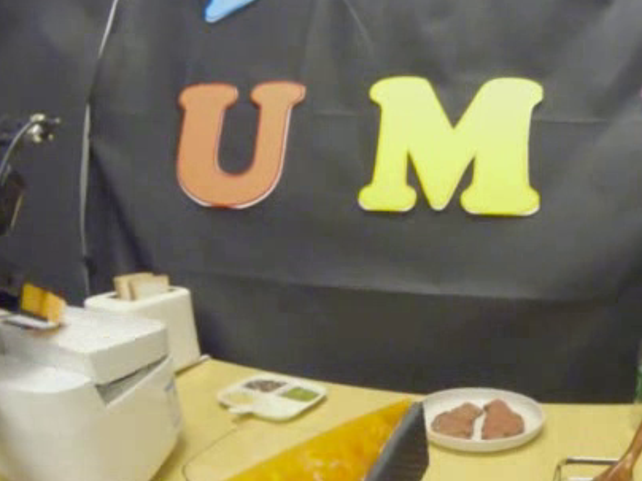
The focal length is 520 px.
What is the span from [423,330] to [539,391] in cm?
26.2

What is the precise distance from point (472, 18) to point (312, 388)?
0.86m

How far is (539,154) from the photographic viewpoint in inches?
34.65

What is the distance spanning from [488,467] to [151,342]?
44.7cm

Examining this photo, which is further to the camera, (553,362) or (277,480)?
(553,362)

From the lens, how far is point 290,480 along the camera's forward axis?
113 mm

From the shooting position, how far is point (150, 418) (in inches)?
20.68

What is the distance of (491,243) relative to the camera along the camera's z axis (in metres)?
0.92

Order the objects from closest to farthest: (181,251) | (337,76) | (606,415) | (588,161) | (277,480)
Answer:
1. (277,480)
2. (606,415)
3. (588,161)
4. (337,76)
5. (181,251)

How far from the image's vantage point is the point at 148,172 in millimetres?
1158

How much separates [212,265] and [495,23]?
2.711ft

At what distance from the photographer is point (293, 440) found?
0.68 meters

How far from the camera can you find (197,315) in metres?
1.13

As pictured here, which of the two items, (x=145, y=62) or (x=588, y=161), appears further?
(x=145, y=62)

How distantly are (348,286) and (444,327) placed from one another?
0.682ft

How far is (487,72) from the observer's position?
36.18 inches

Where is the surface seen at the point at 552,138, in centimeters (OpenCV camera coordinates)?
(42.7, -22.0, 87.0)

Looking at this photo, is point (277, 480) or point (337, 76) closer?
point (277, 480)

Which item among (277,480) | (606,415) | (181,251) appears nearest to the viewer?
(277,480)

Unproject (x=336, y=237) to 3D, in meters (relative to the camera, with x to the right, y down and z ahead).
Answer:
(0.030, -0.007, 1.026)

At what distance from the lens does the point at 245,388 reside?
85.5 cm

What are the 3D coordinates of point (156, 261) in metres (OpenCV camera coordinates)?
(-0.396, 0.057, 1.154)

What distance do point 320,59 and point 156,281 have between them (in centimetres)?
60.0
